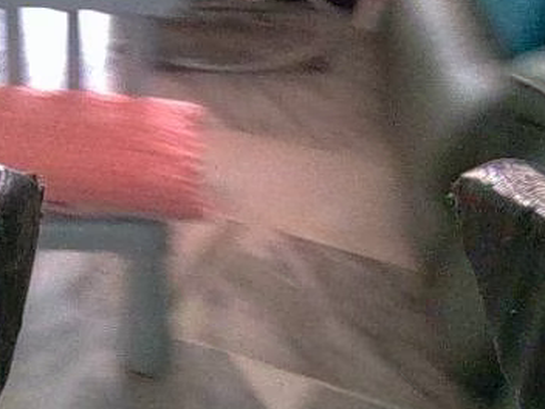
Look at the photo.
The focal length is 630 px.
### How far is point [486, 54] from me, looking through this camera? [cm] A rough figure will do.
99 cm

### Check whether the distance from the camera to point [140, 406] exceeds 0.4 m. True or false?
true

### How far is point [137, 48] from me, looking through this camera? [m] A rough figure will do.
0.93 m

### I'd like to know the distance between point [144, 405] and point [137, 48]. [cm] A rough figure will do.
53 cm

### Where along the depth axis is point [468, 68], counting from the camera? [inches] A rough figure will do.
39 in

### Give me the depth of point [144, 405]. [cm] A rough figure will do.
93 cm

